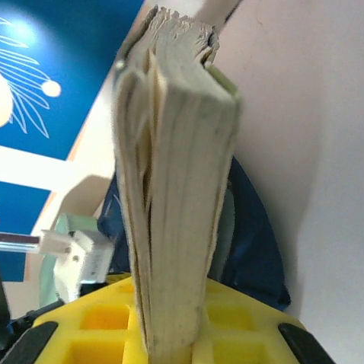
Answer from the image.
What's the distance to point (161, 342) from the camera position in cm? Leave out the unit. 5.8
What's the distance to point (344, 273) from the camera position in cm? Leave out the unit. 27.7
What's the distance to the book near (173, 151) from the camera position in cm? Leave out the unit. 4.6
